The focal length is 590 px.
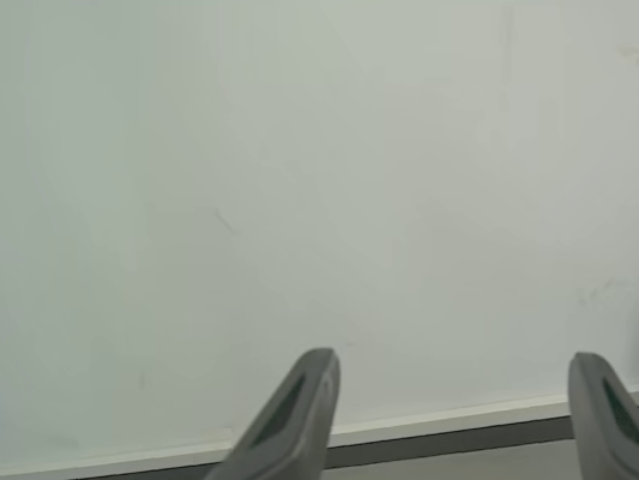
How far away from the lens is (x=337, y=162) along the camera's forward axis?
594 mm

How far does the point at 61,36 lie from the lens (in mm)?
616

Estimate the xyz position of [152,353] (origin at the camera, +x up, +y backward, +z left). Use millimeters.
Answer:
(-142, -768, 204)

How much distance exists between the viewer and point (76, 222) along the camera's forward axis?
27.79 inches

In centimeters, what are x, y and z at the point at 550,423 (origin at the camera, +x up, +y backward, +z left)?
(-22.3, -65.9, -27.8)

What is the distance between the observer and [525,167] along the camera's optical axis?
1.777 feet

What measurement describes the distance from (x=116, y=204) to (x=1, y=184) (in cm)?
12.5

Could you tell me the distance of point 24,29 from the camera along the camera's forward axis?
62.3 cm

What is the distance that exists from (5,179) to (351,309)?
38.3cm

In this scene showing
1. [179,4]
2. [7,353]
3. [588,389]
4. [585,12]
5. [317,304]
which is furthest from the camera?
[7,353]

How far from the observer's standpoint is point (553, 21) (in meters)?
0.48

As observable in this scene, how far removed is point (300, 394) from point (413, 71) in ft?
1.58

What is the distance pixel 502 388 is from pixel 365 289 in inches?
8.13

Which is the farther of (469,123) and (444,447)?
(444,447)

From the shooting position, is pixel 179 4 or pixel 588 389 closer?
pixel 588 389

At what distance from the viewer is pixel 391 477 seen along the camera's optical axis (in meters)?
0.73

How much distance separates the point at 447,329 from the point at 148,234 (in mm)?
340

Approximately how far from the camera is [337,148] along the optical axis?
588 millimetres

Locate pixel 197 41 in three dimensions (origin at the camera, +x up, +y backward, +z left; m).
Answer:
(0.173, -0.581, 0.104)

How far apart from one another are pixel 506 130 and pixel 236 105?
252 mm

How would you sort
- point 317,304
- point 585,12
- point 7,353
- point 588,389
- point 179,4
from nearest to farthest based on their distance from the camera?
point 588,389 < point 585,12 < point 179,4 < point 317,304 < point 7,353

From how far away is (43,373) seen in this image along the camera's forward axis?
830mm

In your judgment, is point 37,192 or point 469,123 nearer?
point 469,123
